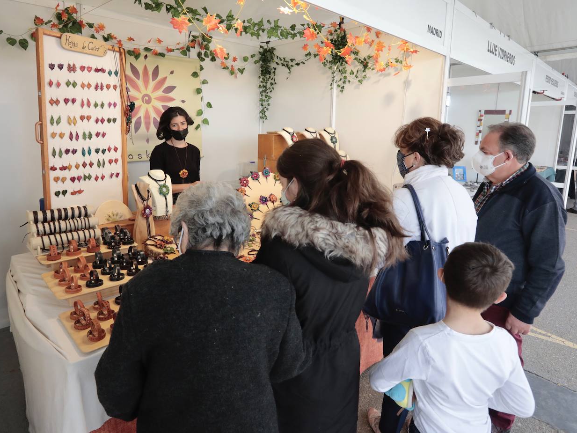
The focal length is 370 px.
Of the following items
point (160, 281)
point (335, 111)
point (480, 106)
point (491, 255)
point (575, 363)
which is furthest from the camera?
point (480, 106)

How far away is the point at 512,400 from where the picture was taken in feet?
4.11

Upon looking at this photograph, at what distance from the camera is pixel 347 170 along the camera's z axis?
1.09 meters

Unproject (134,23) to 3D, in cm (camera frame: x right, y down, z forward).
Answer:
(-168, -211, 411)

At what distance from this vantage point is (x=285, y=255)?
3.32 ft

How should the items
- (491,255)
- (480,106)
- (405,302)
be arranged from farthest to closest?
(480,106) → (405,302) → (491,255)

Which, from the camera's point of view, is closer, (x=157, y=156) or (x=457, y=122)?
(x=157, y=156)

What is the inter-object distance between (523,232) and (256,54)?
4.90 meters

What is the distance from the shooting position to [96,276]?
1.66m

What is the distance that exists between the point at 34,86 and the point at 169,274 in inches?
136

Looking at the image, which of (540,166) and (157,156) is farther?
(540,166)

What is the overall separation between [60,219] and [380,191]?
185 centimetres

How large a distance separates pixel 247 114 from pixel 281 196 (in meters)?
4.57

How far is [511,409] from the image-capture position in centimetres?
127

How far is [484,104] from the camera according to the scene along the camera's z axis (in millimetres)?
6078

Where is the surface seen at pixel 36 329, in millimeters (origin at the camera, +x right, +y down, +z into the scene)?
(-1022, 457, 1531)

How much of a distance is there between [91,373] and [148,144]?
3598 mm

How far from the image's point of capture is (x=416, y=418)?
1.34 m

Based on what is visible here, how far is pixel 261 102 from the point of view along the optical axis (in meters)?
5.79

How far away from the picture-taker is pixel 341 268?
103 centimetres

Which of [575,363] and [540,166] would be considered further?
[540,166]

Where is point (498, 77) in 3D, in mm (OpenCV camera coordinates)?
(1985, -1311, 3498)

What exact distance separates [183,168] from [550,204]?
103 inches
